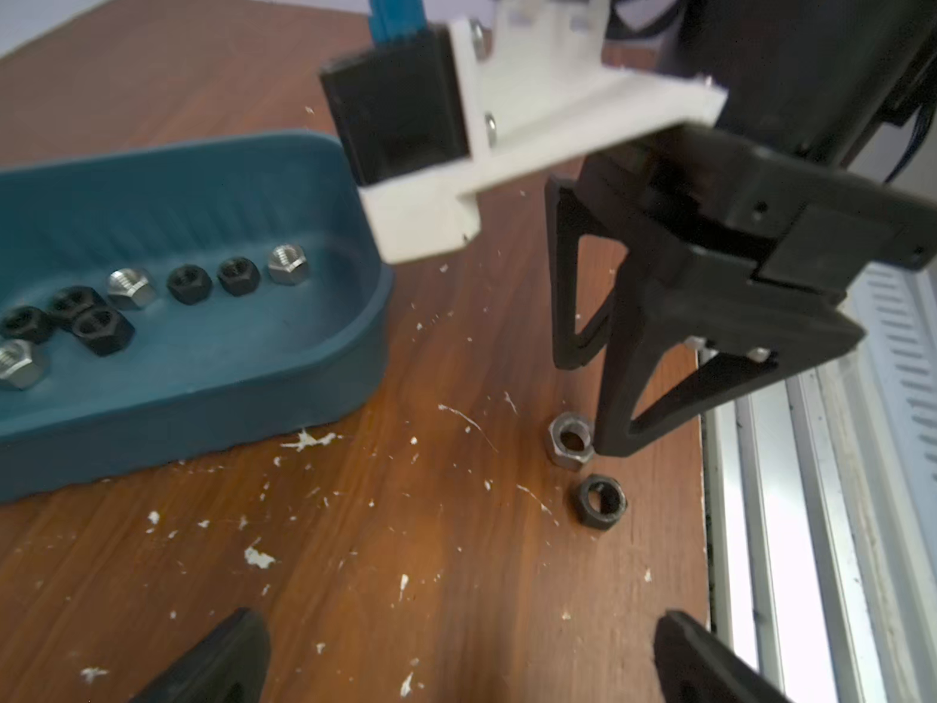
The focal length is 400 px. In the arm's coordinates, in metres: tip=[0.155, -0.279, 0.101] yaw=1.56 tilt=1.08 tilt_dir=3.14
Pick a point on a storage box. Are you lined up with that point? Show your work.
Storage box: at (228, 397)
Where the gripper would land if it went straight down: (457, 649)
Gap right in the picture ≈ -0.092 m
Gap up in the picture ≈ 0.077 m
Picture right, in the arm's axes = (cos(yaw), sin(yaw)) = (cos(1.56), sin(1.56)) = (0.011, 1.000)
Picture up, in the arm's axes = (-sin(yaw), cos(yaw)) = (-1.000, 0.011)
Move = gap right · picture right + gap up · picture up = -0.092 · (0.011, 1.000) + 0.077 · (-1.000, 0.011) = (-0.078, -0.091) m
Target = tip + move = (0.155, -0.279) + (-0.078, -0.091) = (0.077, -0.370) m
Distance to move = √((-0.078)² + (-0.091)²) = 0.120 m
Lined up (within 0.02 m)? 0.120 ≥ 0.02, so no
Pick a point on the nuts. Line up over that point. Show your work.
Nuts: at (188, 283)
Where the gripper would land if it went straight down: (457, 649)
Gap right in the picture ≈ -0.169 m
Gap up in the picture ≈ 0.183 m
Picture right, in the arm's axes = (cos(yaw), sin(yaw)) = (cos(1.56), sin(1.56)) = (0.011, 1.000)
Picture up, in the arm's axes = (-sin(yaw), cos(yaw)) = (-1.000, 0.011)
Move = gap right · picture right + gap up · picture up = -0.169 · (0.011, 1.000) + 0.183 · (-1.000, 0.011) = (-0.185, -0.167) m
Target = tip + move = (0.155, -0.279) + (-0.185, -0.167) = (-0.030, -0.446) m
Distance to move = √((-0.185)² + (-0.167)²) = 0.249 m
Already lined up (within 0.02 m)? 0.249 ≥ 0.02, so no
